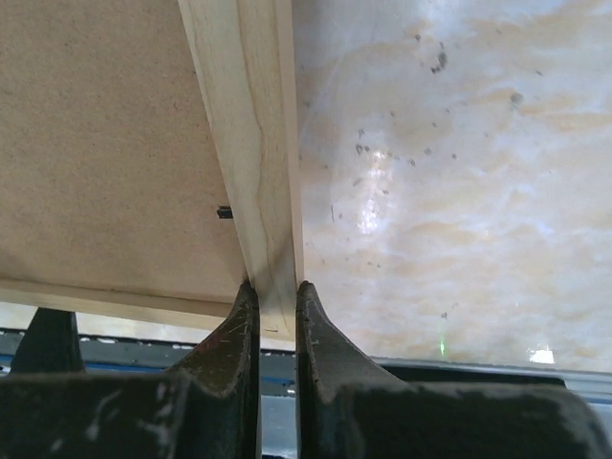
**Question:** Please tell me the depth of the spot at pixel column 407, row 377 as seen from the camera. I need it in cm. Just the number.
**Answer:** 35

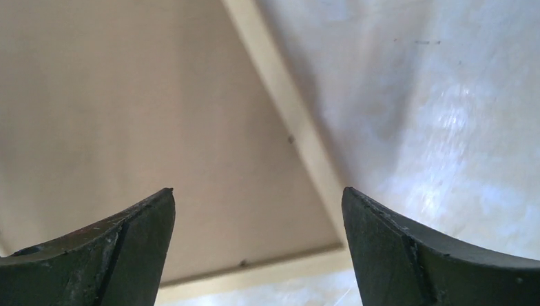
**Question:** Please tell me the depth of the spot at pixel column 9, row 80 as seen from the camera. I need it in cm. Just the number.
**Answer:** 27

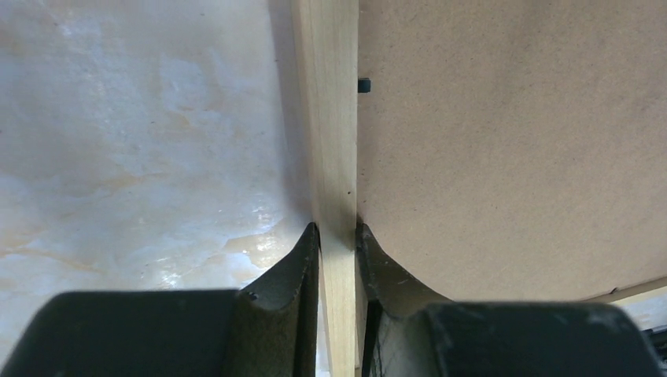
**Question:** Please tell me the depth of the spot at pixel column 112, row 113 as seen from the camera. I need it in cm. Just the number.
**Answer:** 10

